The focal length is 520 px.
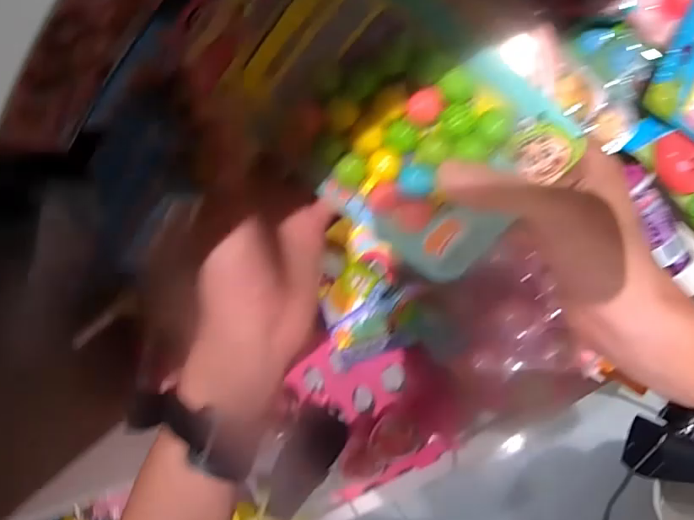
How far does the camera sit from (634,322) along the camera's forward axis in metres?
0.202

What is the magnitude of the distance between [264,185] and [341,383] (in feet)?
0.878

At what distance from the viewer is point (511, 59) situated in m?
0.232

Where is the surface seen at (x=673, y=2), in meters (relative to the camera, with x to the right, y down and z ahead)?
(0.207, -0.184, 0.271)

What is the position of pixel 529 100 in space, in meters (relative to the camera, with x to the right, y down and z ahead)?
(0.085, -0.078, 0.233)

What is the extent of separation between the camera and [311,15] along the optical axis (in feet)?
0.777

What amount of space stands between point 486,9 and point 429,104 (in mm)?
63

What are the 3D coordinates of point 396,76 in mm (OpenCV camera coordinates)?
(19, -84, 228)

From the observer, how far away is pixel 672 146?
0.296 meters

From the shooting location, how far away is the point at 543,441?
0.495 meters

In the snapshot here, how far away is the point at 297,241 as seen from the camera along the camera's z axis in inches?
11.26

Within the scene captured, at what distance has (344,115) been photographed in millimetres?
244

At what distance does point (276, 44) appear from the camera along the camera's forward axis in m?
0.247

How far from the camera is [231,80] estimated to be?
0.860 feet
